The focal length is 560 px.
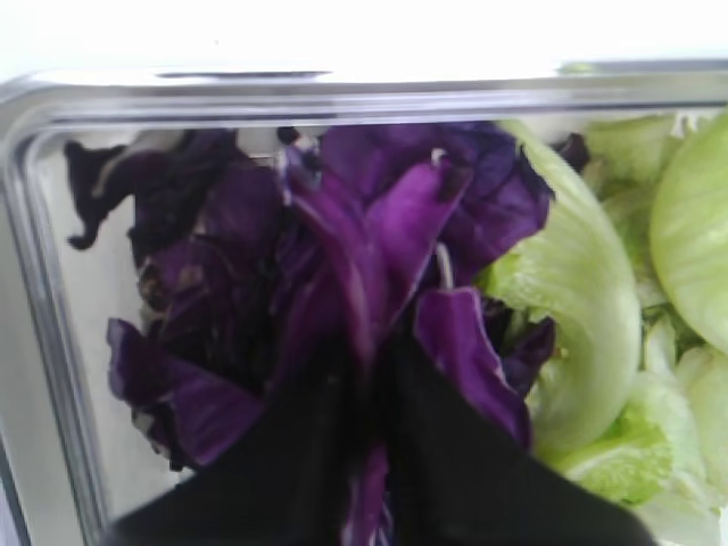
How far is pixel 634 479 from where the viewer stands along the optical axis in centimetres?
14.4

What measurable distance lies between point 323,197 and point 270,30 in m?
0.047

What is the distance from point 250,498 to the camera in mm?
61

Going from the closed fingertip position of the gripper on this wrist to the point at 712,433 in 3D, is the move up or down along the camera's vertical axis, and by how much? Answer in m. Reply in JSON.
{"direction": "down", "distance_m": 0.021}

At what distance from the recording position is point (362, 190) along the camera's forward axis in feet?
0.377

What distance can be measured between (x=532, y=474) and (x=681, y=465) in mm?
109

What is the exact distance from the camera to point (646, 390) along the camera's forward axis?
143 mm

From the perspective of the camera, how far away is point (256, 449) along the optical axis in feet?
0.242

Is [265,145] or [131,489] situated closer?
[265,145]

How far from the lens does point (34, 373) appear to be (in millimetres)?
139

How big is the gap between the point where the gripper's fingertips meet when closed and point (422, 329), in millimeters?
16

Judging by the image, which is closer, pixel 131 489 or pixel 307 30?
pixel 307 30

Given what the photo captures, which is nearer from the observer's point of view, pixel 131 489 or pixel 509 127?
pixel 509 127

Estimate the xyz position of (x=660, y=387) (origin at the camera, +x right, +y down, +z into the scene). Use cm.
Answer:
(7.5, 3.6, 14.3)

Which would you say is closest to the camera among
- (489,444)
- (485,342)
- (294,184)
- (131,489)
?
(489,444)

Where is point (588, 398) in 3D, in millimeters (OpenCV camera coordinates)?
(53, 36, 133)

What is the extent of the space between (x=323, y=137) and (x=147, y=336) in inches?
2.21

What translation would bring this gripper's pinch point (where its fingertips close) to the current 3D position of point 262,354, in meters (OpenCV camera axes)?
(-0.024, -0.004, 0.002)

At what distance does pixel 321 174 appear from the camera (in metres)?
0.110

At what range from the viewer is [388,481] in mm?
117

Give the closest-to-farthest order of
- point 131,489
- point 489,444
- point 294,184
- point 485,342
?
point 489,444 → point 294,184 → point 485,342 → point 131,489

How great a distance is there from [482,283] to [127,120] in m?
0.078

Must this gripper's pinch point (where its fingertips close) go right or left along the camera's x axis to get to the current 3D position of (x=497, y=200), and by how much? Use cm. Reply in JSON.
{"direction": "right", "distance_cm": 2.7}

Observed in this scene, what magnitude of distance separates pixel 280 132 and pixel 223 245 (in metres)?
0.028

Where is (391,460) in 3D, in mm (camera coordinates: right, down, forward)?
(5, 41, 108)

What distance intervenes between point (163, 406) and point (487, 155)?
87 millimetres

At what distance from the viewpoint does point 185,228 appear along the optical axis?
11.3 centimetres
